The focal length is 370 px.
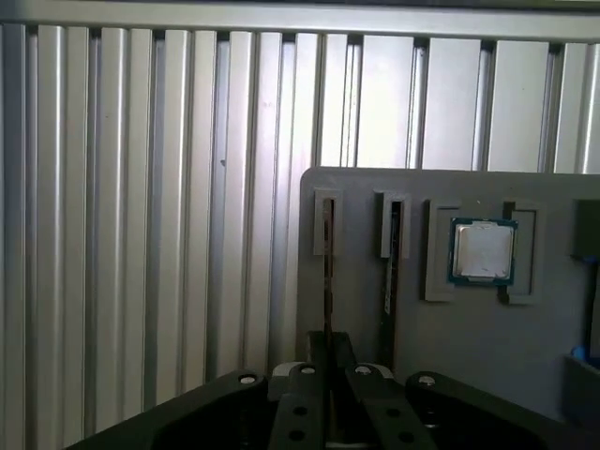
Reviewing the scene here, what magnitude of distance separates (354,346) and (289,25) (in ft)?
0.641

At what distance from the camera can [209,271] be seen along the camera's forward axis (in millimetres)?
231

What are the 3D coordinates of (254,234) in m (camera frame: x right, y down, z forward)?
(-0.028, 0.004, 0.227)

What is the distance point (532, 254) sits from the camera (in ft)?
0.674

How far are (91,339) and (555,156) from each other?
1.011ft

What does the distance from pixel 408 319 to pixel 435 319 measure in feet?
0.053

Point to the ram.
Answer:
(328, 272)

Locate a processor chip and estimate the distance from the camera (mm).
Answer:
[482, 251], 204 mm

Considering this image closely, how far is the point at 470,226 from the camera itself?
0.203 metres

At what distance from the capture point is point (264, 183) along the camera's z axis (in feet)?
0.739

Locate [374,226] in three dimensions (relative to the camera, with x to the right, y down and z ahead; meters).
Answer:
(0.043, -0.002, 0.217)

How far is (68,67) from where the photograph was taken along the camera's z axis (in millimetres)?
227

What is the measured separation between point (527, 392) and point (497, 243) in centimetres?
9.6

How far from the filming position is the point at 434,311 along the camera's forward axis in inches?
8.62

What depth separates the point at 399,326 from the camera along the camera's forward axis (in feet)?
0.723

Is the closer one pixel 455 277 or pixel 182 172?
pixel 455 277

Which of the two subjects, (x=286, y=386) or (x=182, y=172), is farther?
(x=182, y=172)

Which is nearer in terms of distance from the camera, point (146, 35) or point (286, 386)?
point (286, 386)

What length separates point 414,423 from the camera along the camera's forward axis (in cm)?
8.1

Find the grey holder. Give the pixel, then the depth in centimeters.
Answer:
[469, 346], 22.0 centimeters
